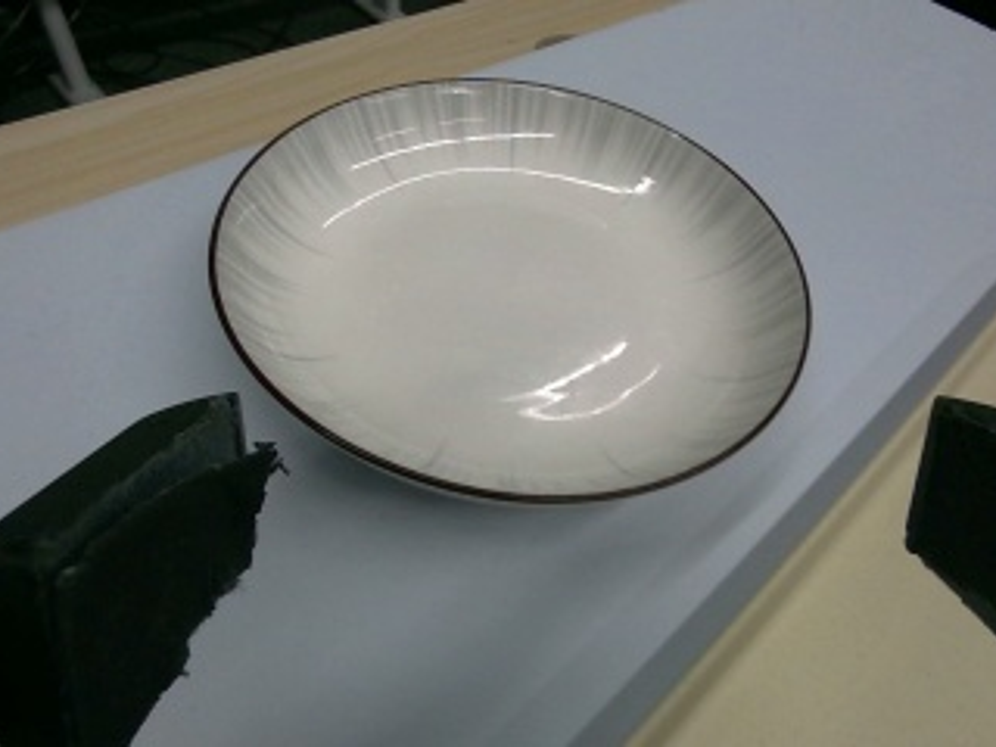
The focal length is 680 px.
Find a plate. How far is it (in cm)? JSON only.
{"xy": [515, 281], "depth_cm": 24.4}
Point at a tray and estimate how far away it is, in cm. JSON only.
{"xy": [950, 620], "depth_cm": 18.3}
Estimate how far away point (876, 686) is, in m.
0.170
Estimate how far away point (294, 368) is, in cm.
19.8
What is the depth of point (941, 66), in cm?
41.4
